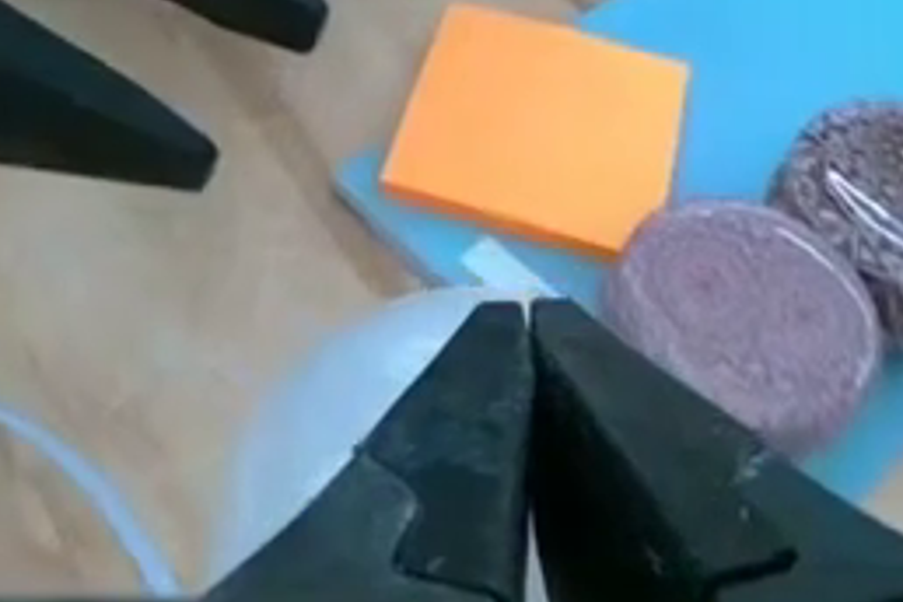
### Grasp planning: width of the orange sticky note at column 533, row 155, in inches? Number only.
3.0

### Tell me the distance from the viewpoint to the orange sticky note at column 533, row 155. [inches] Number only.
12.5

